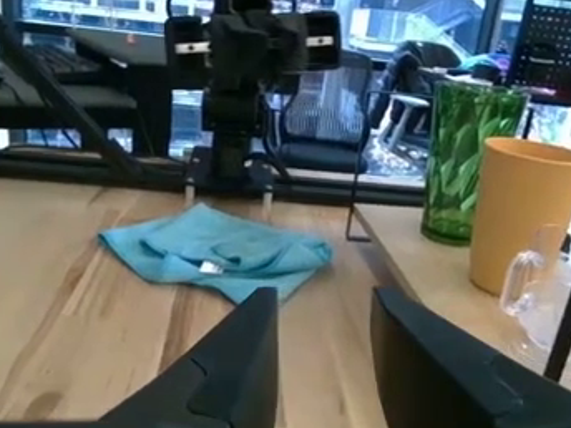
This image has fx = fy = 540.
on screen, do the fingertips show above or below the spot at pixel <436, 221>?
The fingertips appear below the spot at pixel <436, 221> in the image.
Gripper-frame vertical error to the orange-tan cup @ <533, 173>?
It's 5.8 cm down.
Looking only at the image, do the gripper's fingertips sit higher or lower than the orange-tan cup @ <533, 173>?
The gripper's fingertips are lower in the image.
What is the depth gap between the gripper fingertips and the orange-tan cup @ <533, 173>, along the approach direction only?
30.6 cm more.
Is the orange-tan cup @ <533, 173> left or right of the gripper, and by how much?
Estimate: 18.2 cm to the right.
